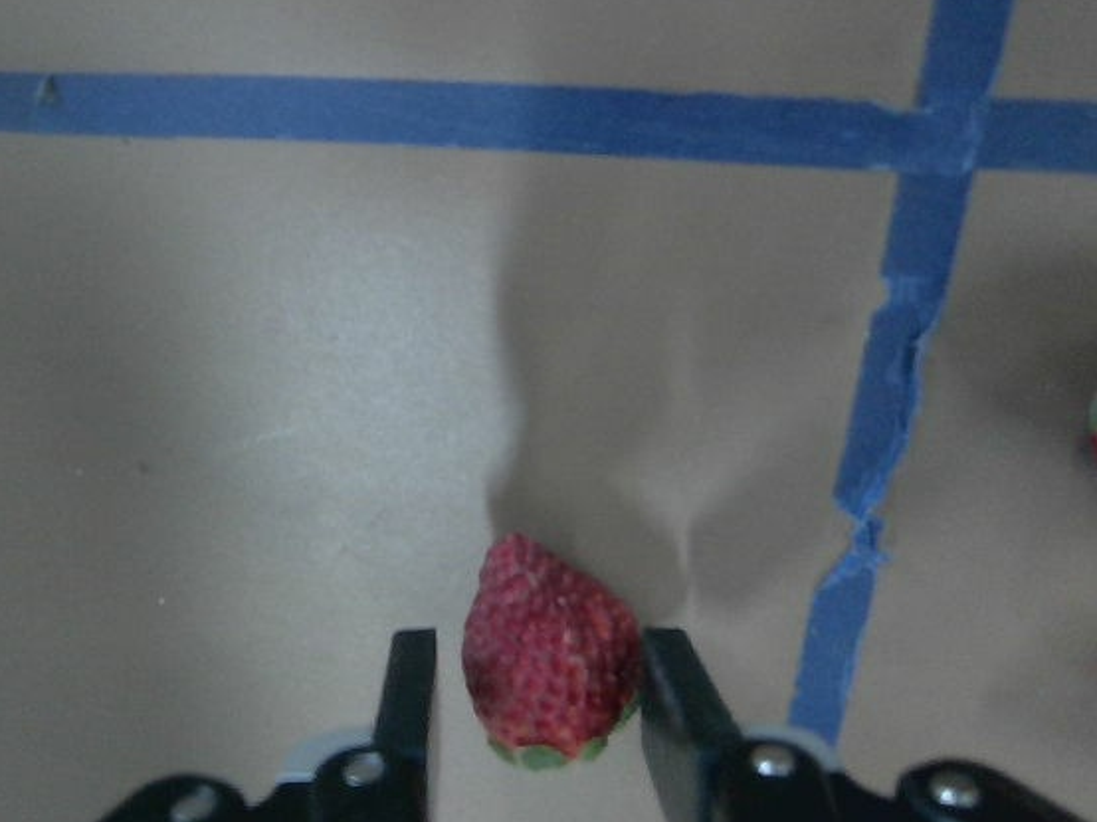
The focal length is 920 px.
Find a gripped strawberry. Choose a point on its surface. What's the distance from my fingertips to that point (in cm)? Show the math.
Where the fingertips would meet: pixel (537, 686), depth ~ 16.0 cm
Gripped strawberry: pixel (551, 650), depth ~ 14.7 cm
Forward = object depth - fingertip depth = 14.7 - 16.0 = -1.3 cm
Right of the fingertips ~ 0.1 cm
Down from the fingertips ~ -1.1 cm
Distance = sqrt(forward**2 + right**2 + down**2) = sqrt((-1.3)**2 + 0.1**2 + (-1.1)**2) = 1.7 cm
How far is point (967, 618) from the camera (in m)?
0.156
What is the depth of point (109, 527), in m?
0.184
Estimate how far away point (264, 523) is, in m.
0.176
